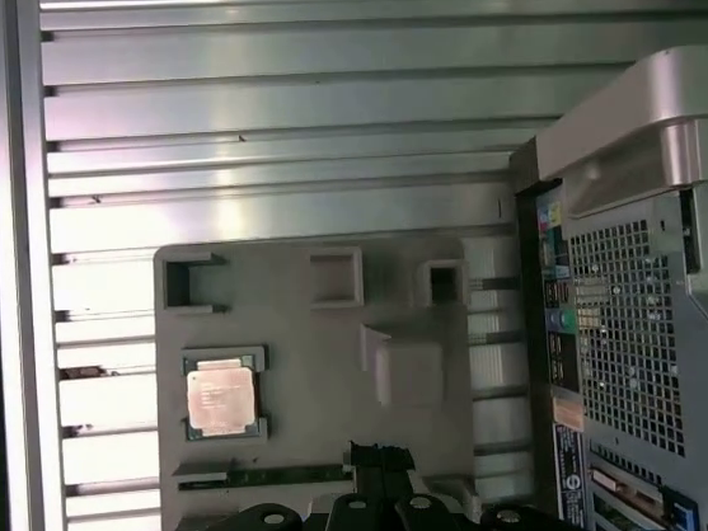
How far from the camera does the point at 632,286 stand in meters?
0.257

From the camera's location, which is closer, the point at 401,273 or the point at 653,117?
the point at 653,117

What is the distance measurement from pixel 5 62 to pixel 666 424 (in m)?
0.462

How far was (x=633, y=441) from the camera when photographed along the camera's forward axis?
260mm

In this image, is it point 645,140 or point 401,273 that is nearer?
point 645,140

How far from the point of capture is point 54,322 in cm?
34.5

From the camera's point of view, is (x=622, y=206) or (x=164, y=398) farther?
(x=164, y=398)

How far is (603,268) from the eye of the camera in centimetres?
28.3

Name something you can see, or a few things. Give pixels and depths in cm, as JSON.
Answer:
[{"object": "long green memory stick", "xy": [261, 478], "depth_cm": 33.8}, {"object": "grey fixture tray", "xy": [313, 344], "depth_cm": 35.0}, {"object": "cpu", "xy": [220, 394], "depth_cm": 32.8}]

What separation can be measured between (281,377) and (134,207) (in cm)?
15.8

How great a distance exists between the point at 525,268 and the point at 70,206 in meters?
0.324

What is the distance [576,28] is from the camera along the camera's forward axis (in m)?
0.389

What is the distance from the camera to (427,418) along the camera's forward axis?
354 mm

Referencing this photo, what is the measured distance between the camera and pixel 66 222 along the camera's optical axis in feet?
1.144

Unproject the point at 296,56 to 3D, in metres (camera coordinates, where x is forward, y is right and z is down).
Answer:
(0.370, -0.042, -0.153)

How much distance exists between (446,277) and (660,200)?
0.455ft

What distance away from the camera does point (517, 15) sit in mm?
387

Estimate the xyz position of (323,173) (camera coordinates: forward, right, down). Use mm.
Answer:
(366, -22, -66)
